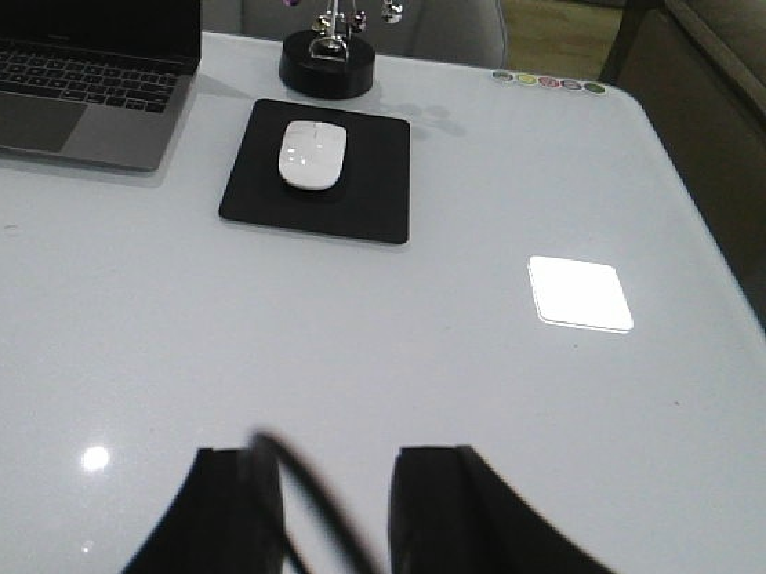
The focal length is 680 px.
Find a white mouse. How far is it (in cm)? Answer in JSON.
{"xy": [313, 145], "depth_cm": 62.5}
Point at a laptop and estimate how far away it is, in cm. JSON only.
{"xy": [80, 82], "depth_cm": 68.1}
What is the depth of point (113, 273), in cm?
51.4
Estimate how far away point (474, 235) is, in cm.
59.6
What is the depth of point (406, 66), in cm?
80.5
